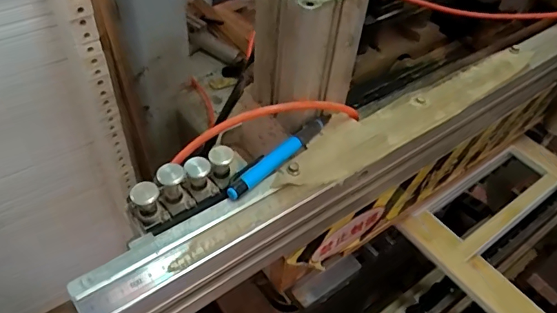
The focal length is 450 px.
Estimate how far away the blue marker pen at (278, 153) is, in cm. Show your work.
Edges: (227, 196), (329, 116)
Real span parallel to the image plane ≈ 10.4 cm
Apparent span = sqrt((329 - 227)^2 + (196 - 116)^2) = 130 px
Distance from the camera = focal length * real span / apparent span = 450 * 10.4 / 130 = 36.0 cm
